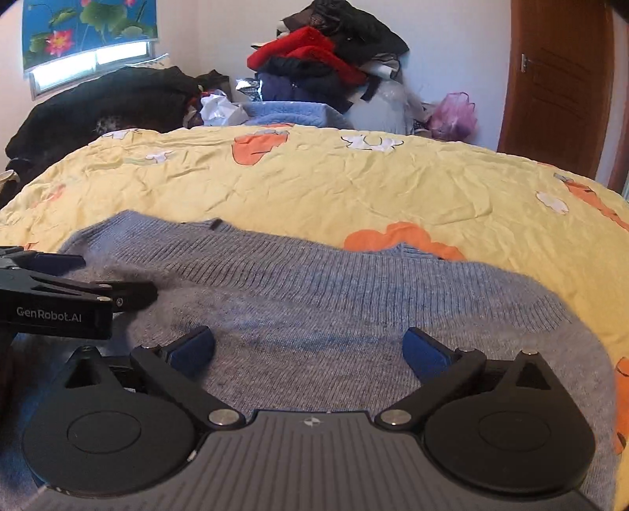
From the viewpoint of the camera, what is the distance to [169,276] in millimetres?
177

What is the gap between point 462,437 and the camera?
4.7 centimetres

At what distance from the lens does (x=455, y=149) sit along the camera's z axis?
0.425m

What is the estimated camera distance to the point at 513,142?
1.562 m

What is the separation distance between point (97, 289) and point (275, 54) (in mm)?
1679

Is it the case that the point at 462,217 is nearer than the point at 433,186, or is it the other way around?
the point at 462,217

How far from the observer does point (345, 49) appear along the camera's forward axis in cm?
131.2

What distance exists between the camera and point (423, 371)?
0.101 m

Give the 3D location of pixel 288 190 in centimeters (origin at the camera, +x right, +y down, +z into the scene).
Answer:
(-2.4, -7.7, 30.2)

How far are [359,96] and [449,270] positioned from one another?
5.233 feet

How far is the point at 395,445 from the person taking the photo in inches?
1.93

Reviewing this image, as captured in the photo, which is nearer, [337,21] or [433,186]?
[433,186]

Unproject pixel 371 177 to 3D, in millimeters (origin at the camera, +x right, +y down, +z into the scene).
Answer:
(69, -98, 321)

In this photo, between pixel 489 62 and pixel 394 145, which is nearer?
pixel 394 145

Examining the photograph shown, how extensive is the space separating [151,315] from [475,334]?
188 millimetres

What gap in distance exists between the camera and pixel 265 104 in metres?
0.736

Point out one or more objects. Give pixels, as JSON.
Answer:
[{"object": "ribbed band", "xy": [354, 283]}]

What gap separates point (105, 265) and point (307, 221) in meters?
0.174
